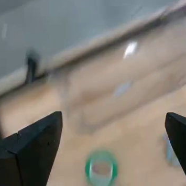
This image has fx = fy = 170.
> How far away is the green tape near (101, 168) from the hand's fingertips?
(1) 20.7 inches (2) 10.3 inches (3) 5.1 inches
2
